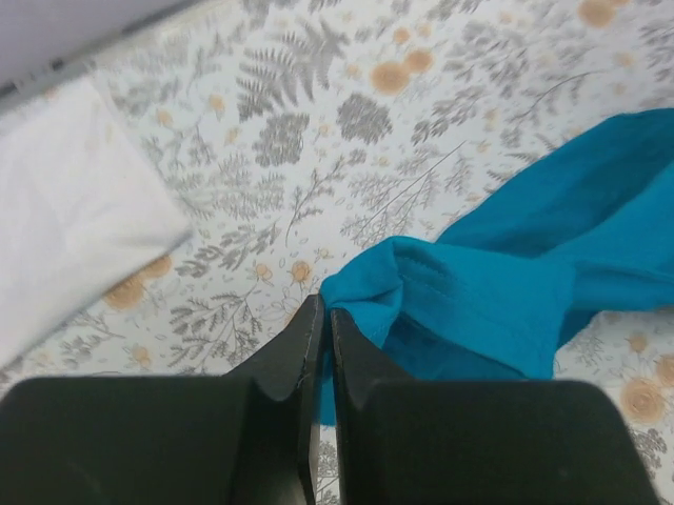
[request] checking depth order, the surface at (202,78) or the surface at (647,396) nearer the camera?
[reply] The surface at (647,396).
[request] quick q: the surface at (313,80) under 20 cm from the cam? Return a boolean.
[reply] False
[request] What is the distance between the camera and the surface at (576,25) in cm?
[reply] 47.5 cm.
